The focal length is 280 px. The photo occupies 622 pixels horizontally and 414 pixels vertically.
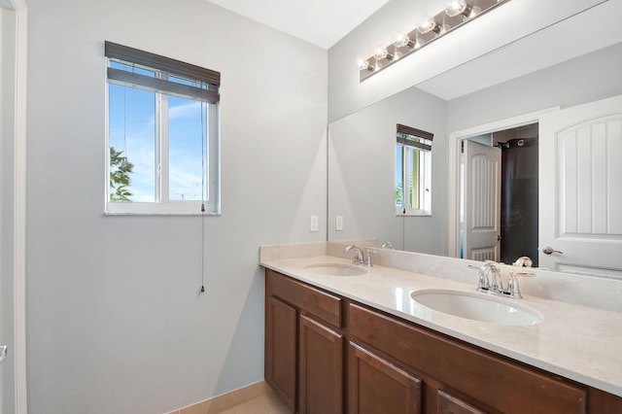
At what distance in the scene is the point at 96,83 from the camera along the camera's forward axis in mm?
1415

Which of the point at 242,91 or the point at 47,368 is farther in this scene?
the point at 242,91

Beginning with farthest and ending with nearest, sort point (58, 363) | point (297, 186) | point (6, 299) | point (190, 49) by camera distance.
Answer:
point (297, 186) → point (190, 49) → point (58, 363) → point (6, 299)

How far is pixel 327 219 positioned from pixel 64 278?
5.23ft

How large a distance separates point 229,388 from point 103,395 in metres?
0.67

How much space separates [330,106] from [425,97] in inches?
32.1

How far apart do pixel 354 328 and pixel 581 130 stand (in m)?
1.16

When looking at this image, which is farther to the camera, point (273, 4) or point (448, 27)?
point (273, 4)

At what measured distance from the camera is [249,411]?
1.73m

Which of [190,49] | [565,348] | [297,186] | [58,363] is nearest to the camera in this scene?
[565,348]

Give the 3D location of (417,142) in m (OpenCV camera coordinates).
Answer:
(0.63, -0.38, 1.67)

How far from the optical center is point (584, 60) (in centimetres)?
103

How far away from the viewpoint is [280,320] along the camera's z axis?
1.71 m

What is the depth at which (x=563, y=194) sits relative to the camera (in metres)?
1.08

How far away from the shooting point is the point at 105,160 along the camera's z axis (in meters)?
1.45

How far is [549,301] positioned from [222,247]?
1.62 meters

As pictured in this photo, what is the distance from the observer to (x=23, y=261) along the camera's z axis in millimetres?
1236

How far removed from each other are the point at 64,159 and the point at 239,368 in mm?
1532

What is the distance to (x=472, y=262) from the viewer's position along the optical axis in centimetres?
135

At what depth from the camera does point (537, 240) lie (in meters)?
1.16

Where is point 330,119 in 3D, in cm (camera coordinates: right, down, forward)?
(16, -69, 221)

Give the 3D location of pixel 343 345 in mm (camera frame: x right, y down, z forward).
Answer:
(145, 617, 1253)
